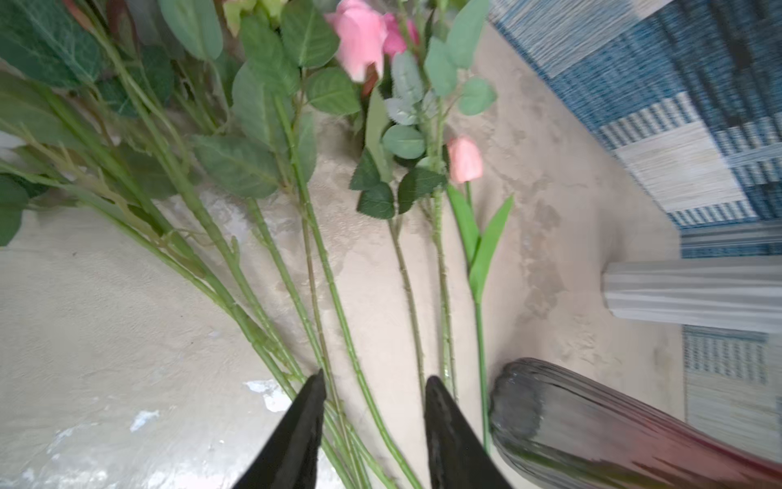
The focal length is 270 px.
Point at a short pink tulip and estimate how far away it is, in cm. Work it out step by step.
Pixel: (464, 159)
Endpoints: (450, 160), (481, 158)
Apparent size = √((481 − 450)² + (160 − 158)²) = 31 px
Actual size ≈ 3.0 cm
Depth = focal length × actual size / apparent size = 270 × 3.0 / 31 = 26.1 cm
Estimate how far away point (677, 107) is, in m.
0.417
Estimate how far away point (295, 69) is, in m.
0.185
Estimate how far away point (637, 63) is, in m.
0.379
